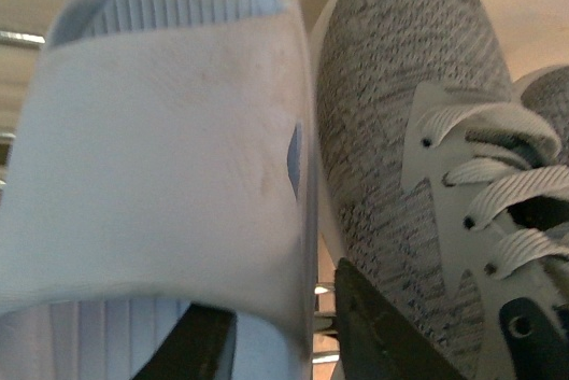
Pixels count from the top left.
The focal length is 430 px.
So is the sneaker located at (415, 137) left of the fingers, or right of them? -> right
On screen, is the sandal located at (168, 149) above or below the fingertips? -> above
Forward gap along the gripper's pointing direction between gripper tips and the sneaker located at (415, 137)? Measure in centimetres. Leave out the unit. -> 4.6
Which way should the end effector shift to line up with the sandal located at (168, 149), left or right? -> left
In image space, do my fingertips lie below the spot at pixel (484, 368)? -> no
